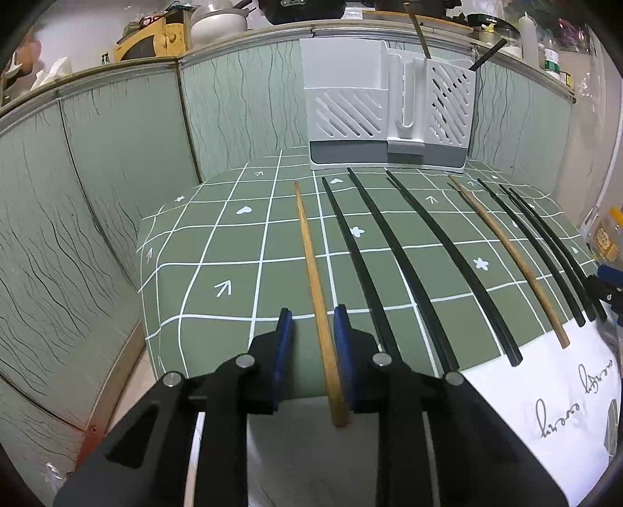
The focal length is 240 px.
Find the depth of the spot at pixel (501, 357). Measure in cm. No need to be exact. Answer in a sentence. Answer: In this image, the depth of the spot at pixel (501, 357) is roughly 10 centimeters.
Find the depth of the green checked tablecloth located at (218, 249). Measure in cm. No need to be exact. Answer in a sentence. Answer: In this image, the depth of the green checked tablecloth located at (218, 249) is roughly 18 centimeters.
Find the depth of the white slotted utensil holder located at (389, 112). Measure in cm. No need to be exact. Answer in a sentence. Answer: In this image, the depth of the white slotted utensil holder located at (389, 112) is roughly 25 centimeters.
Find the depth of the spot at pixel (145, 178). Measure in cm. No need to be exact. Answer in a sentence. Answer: In this image, the depth of the spot at pixel (145, 178) is roughly 54 centimeters.
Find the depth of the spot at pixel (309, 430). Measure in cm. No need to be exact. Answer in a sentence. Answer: In this image, the depth of the spot at pixel (309, 430) is roughly 8 centimeters.
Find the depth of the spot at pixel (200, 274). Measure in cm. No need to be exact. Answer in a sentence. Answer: In this image, the depth of the spot at pixel (200, 274) is roughly 16 centimeters.
